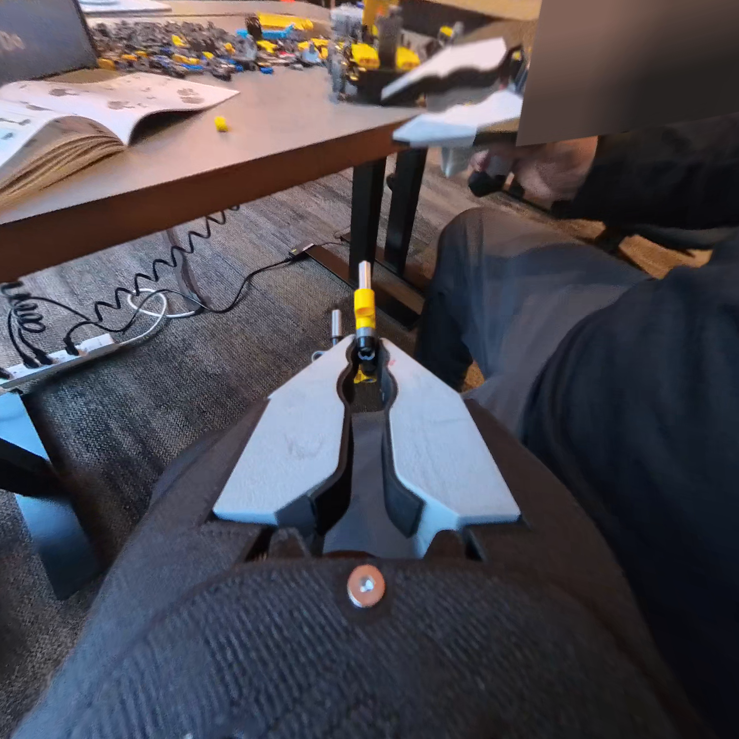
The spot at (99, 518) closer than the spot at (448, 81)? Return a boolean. false
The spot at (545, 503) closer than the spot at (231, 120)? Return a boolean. true
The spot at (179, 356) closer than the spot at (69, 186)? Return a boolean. false
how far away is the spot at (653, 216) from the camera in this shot Looks like 317 millimetres.
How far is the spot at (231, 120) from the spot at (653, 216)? Roughly 434 millimetres.
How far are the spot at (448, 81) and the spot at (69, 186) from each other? approx 290 millimetres
